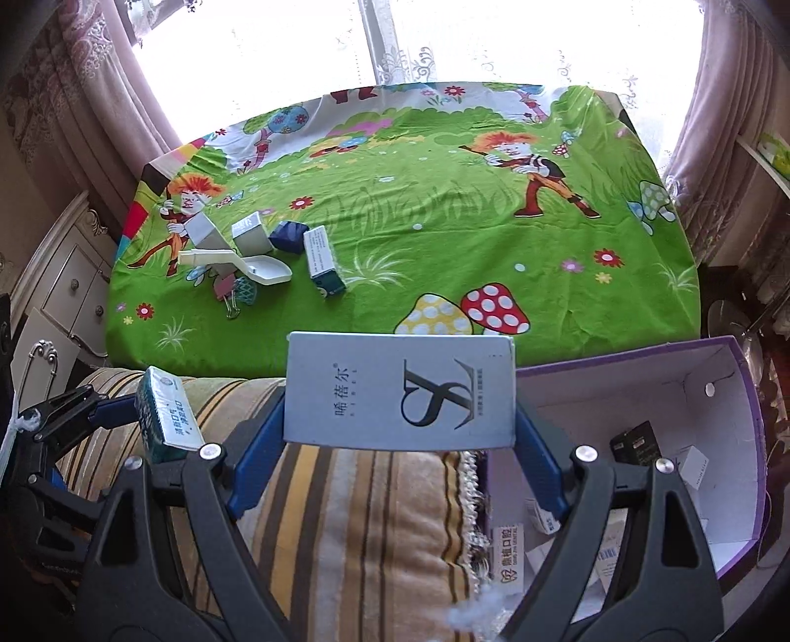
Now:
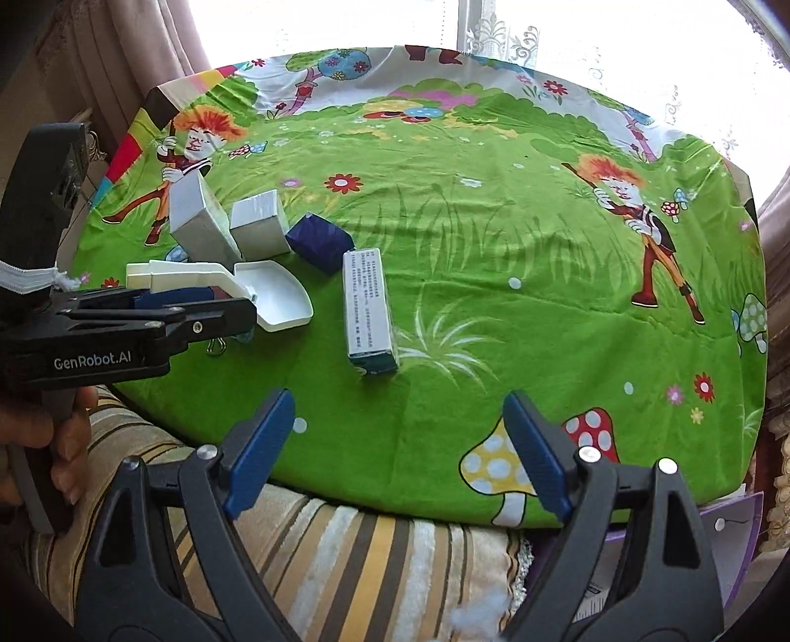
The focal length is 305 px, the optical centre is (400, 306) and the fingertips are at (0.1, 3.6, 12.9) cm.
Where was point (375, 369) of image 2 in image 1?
[331, 288]
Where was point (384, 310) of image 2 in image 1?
[330, 253]
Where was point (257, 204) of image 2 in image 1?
[247, 221]
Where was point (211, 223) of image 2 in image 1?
[220, 237]
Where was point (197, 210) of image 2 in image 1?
[209, 230]
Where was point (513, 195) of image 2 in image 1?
[417, 178]
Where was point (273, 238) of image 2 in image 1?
[261, 241]
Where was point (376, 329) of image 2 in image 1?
[325, 261]
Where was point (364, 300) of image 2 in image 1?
[317, 250]
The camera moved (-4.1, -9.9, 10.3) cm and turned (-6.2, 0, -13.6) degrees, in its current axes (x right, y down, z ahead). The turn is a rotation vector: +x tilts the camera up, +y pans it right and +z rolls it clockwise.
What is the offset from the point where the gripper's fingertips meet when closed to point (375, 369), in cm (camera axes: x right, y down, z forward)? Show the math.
In image 1: (331, 288)
Lens distortion: small
Without the rotation = (331, 288) rotated by (6.2, 0, 13.6) degrees = (340, 239)
Parallax in y = 239 − 369 = -130 px
Pixels from centre = 239 − 306 = -67 px
Depth = (focal length × move down − pixels from centre × move ahead) / parallax = (305 × (-9.9) − (-67) × 10.3) / (-130) = (-3019.5 − (-690.1)) / (-130) = -2329.4 / (-130) = 17.9 cm
Right of the camera = (x − centre x) × depth / focal length = (375 − 400) × 17.9 / 305 = -1.5 cm
Down from the camera = (y − centre y) × depth / focal length = (369 − 306) × 17.9 / 305 = 3.7 cm
From the fingertips = (right, down, depth) − fingertips = (-1.5, 3.7, 17.9) − (0.1, 3.6, 12.9) = (-1.6, 0.1, 5.0) cm
Between the fingers? no
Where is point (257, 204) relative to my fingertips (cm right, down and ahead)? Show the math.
In image 1: (247, 221)
Lens distortion: too large to triangulate
Estimated depth ≈ 20.7 cm
Right of the camera ≈ -11.0 cm
Down from the camera ≈ -7.9 cm
From the fingertips = (right, down, depth) − fingertips = (-11.0, -7.9, 20.7) − (0.1, 3.6, 12.9) = (-11.1, -11.5, 7.8) cm
Between the fingers? no
